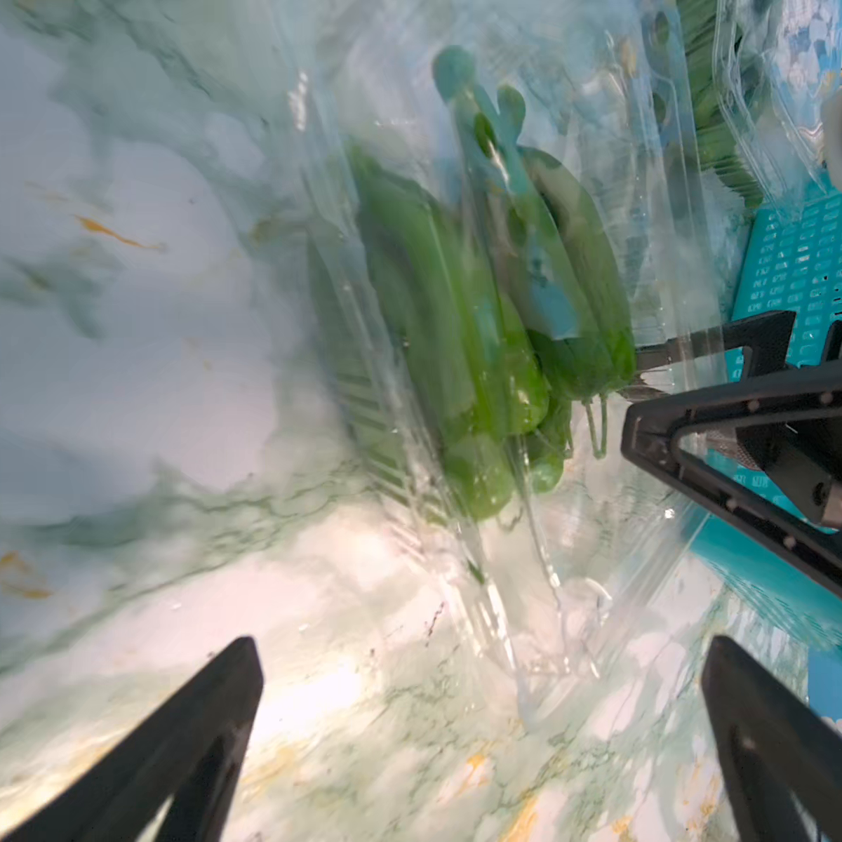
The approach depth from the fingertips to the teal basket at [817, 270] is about 25 centimeters.
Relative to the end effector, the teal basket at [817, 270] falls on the right.
